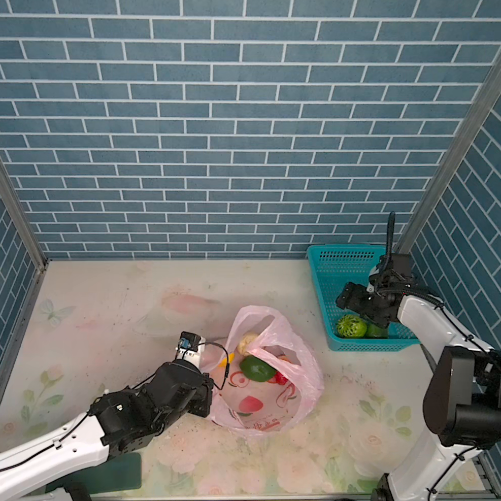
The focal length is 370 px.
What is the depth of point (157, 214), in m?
1.134
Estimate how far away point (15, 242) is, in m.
1.137
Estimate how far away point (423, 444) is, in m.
0.576
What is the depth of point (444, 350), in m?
0.515
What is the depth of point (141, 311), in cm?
111.1
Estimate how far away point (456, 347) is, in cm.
52.6
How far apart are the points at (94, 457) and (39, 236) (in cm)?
89.4
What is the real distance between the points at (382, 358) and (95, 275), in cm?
88.9
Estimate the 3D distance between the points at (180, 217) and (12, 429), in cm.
72.5
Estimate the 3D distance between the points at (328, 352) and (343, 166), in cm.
50.8
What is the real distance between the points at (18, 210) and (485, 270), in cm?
124.4
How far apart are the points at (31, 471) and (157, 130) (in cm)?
79.7
